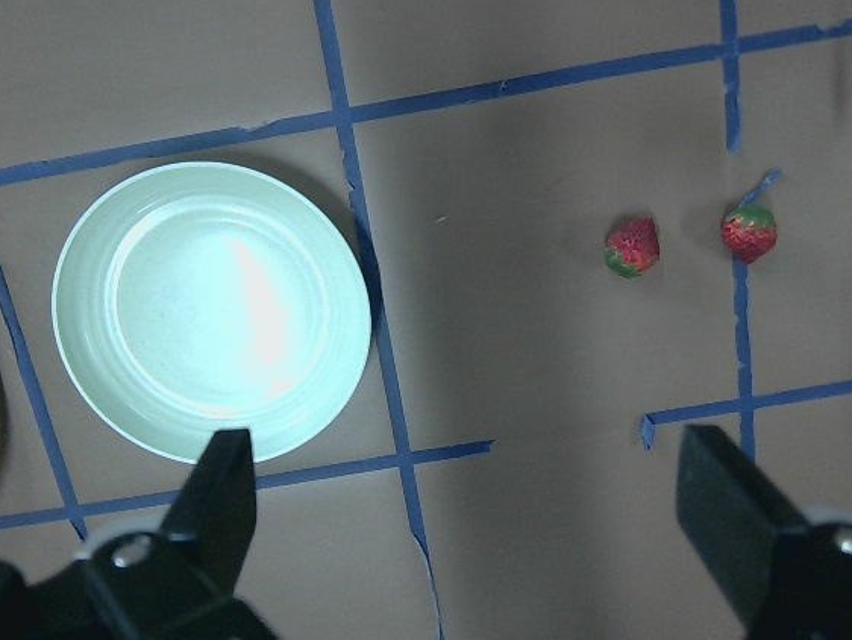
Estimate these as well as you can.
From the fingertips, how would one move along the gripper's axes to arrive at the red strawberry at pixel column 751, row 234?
18.6 centimeters right, 0.5 centimeters up and 28.2 centimeters forward to reach the red strawberry at pixel column 751, row 234.
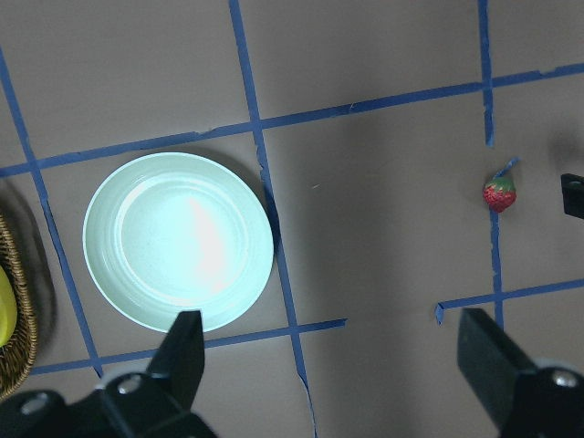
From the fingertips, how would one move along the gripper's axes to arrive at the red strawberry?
18.6 centimeters right, 0.3 centimeters up and 28.6 centimeters forward to reach the red strawberry.
